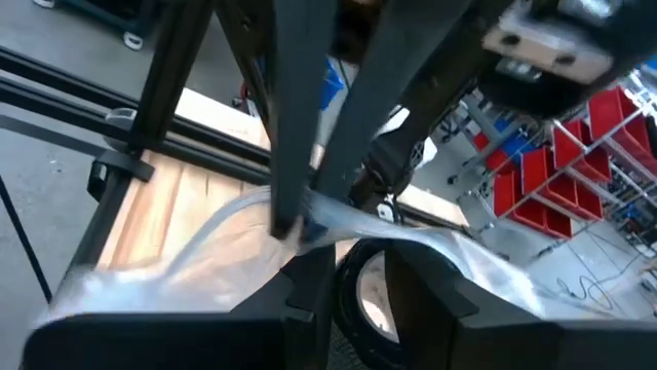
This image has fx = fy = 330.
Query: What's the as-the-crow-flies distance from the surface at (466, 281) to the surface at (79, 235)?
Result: 1.34 m
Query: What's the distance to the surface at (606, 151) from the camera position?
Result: 2.58 m
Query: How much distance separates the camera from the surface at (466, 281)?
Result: 0.07 m
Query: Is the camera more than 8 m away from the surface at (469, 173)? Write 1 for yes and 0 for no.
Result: 0
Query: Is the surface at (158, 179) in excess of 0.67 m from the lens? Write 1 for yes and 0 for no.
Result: 0
